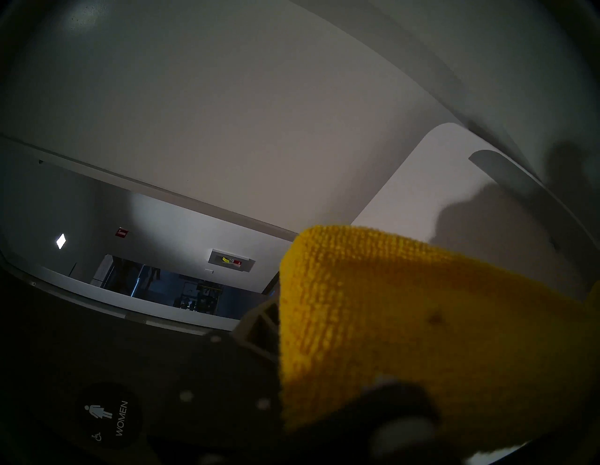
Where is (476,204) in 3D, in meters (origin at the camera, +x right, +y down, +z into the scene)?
(0.218, -0.036, 0.256)

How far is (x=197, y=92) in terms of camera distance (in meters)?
0.365

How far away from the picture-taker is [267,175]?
496 mm

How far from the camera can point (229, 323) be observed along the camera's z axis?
1.306 metres

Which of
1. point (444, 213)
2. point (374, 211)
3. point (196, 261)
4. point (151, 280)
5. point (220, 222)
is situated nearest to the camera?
point (444, 213)

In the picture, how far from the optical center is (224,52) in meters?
0.323

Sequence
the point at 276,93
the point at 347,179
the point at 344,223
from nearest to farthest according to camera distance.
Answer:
the point at 276,93 < the point at 347,179 < the point at 344,223

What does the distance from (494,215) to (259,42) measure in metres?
0.407

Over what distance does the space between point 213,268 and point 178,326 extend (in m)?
2.275

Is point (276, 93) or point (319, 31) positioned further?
point (276, 93)

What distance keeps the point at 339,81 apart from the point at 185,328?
1.292 metres

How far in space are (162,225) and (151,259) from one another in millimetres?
835

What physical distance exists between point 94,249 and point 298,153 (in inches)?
135.20

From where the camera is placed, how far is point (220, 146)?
0.440m

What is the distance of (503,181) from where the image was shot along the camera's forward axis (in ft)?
0.752

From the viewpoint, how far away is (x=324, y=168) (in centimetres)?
48.8

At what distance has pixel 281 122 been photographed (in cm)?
41.5

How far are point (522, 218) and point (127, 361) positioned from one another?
1361 millimetres

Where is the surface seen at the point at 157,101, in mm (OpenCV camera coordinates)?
(-256, -239, 366)

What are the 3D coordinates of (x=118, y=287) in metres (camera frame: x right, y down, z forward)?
(-2.754, 0.824, 3.126)

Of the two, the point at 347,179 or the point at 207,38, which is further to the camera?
the point at 347,179

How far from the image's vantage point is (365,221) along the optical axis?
0.455 meters

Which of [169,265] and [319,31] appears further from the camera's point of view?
[169,265]
